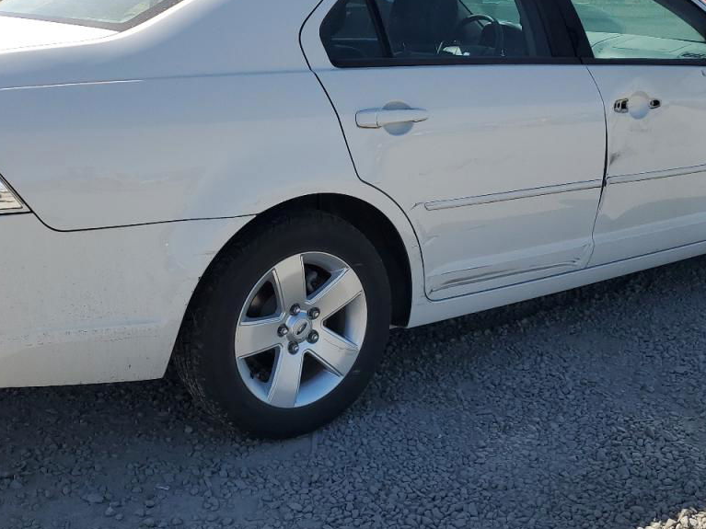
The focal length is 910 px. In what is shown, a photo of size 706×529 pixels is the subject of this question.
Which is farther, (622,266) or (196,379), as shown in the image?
(622,266)

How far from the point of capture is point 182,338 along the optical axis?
2.66 m

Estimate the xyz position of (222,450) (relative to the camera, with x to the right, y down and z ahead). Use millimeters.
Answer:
(-409, 579, 2868)

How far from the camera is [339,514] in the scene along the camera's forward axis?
101 inches

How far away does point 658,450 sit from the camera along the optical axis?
297 cm

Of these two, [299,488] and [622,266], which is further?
[622,266]

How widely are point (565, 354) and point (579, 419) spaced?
1.71ft

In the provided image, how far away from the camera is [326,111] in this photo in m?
2.70

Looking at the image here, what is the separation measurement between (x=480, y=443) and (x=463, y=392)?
36 centimetres

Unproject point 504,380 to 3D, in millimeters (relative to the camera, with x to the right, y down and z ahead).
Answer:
(558, 425, 3417)

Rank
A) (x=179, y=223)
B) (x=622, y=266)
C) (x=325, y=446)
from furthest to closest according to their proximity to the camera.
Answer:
(x=622, y=266), (x=325, y=446), (x=179, y=223)

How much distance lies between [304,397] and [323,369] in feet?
0.39

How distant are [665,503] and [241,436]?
1263 millimetres

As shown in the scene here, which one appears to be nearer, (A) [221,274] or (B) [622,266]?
(A) [221,274]

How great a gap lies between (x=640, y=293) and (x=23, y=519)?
295cm

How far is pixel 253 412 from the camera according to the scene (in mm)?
2792

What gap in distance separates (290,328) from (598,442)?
3.50 feet

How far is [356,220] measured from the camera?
2.96 m

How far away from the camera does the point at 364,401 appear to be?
10.6ft

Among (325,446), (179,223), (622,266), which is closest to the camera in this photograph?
(179,223)

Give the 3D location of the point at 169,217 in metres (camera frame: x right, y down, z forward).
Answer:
(-0.50, -0.13, 2.45)

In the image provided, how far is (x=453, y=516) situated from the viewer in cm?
259

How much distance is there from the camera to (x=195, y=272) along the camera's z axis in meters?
2.53
